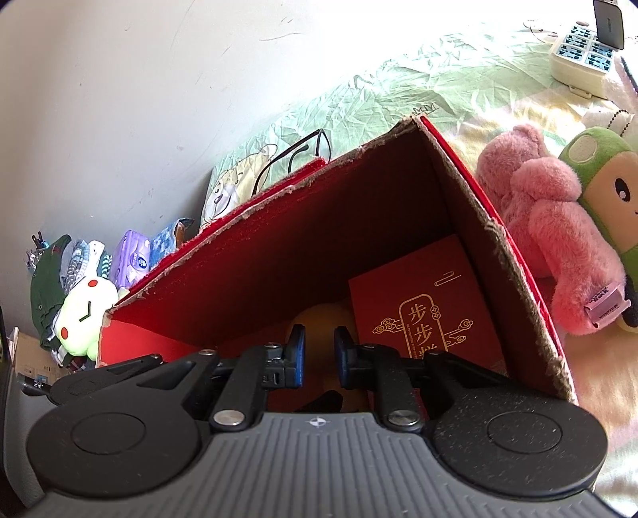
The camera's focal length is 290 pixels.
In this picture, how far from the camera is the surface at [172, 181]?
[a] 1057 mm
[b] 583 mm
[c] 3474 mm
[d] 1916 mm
[b] 583 mm
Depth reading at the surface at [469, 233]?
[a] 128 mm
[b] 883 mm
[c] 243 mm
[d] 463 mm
[a] 128 mm
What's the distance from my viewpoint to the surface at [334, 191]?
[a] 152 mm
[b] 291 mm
[a] 152 mm
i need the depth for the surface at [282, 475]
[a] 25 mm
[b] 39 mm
[b] 39 mm
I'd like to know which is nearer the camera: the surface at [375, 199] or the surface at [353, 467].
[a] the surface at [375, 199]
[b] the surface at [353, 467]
[b] the surface at [353, 467]
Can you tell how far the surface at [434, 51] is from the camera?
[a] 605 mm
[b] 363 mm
[b] 363 mm
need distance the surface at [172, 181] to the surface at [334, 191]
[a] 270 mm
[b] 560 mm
[b] 560 mm
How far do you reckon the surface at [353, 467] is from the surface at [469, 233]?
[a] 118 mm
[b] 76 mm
[a] 118 mm
